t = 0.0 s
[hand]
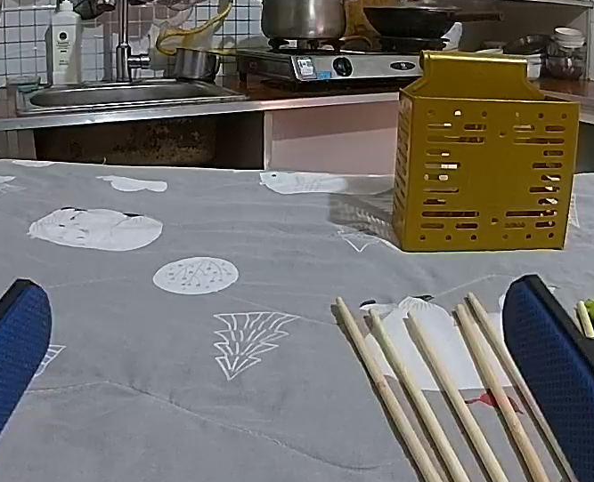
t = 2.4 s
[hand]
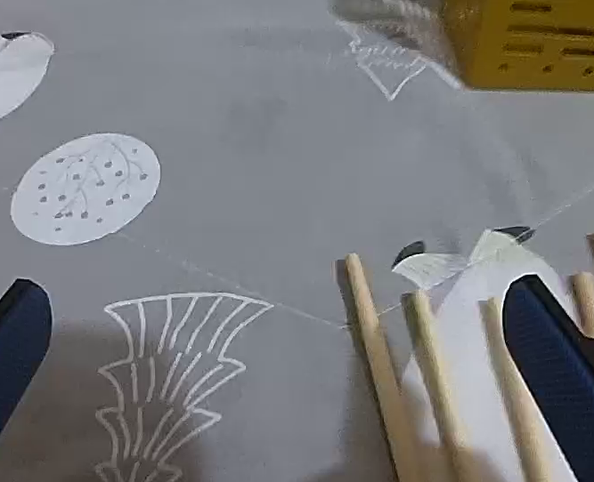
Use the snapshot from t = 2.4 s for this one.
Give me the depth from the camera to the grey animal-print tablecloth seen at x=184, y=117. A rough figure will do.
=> Close to 0.2 metres.
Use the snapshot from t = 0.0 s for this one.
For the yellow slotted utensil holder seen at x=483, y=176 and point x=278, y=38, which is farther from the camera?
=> Point x=278, y=38 is farther.
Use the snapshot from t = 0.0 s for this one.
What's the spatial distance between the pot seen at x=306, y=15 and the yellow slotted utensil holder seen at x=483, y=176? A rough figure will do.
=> roughly 1.1 metres
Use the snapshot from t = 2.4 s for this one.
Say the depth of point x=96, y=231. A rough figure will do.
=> I'd estimate 0.2 metres.
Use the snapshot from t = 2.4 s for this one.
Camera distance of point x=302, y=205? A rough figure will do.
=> Roughly 0.2 metres.
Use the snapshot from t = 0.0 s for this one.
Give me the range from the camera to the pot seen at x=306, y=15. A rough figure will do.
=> Estimated at 1.4 metres.
